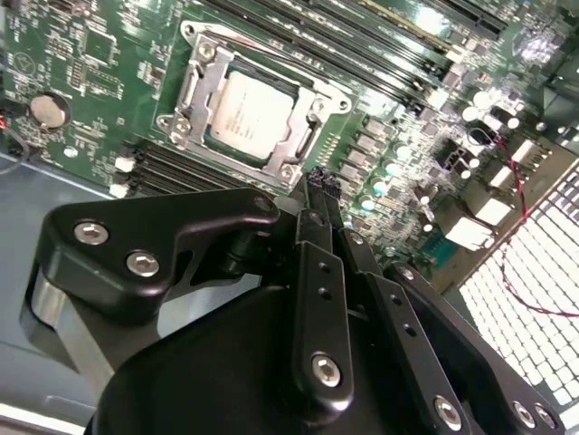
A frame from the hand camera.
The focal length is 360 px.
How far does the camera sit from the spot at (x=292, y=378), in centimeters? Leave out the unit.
6.1
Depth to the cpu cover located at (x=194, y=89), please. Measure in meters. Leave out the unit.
0.202
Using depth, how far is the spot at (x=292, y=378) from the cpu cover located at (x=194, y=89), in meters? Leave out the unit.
0.181
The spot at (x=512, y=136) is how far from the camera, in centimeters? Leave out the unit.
20.8
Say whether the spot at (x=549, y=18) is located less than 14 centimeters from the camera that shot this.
no
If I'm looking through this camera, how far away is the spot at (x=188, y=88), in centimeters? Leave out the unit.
20.2
